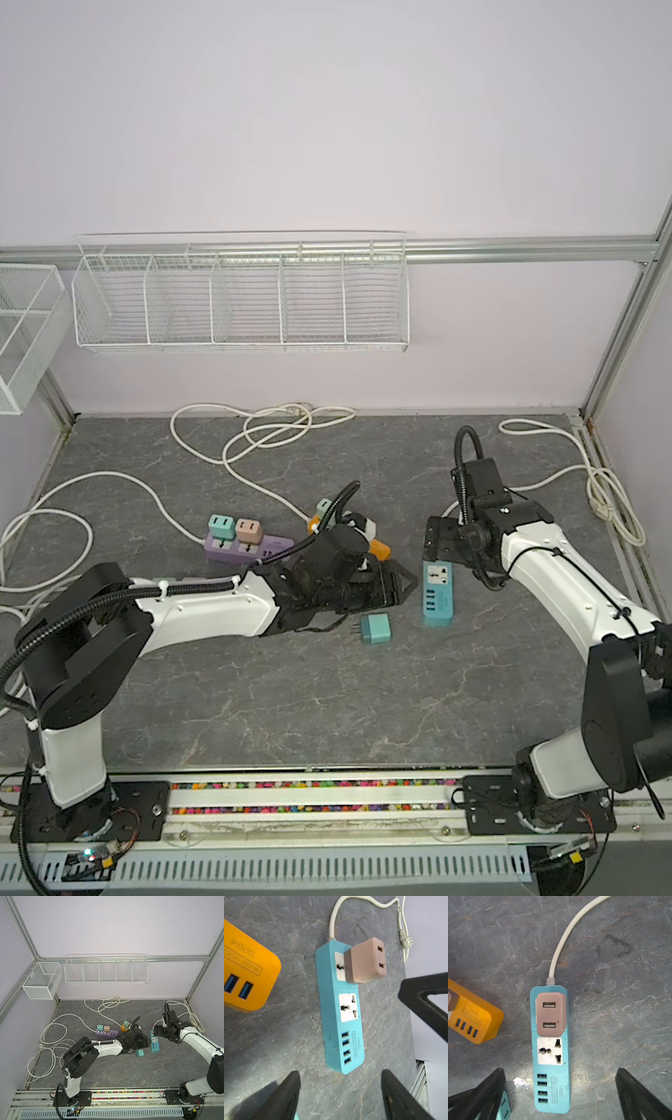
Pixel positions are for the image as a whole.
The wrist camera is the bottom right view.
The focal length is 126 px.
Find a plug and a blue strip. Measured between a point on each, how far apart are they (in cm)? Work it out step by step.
Plug: pixel (550, 1014), depth ≈ 11.9 cm
Blue strip: pixel (565, 1070), depth ≈ 16.3 cm
Offset in the image plane ≈ 7.4 cm
Depth offset = 16.3 - 11.9 = 4.4 cm
Distance = √(offset in the image plane² + depth offset²) = √(7.4² + 4.4²) = 8.6 cm
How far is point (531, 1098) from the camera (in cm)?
20.3
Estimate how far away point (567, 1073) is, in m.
0.16
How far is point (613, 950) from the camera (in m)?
0.18
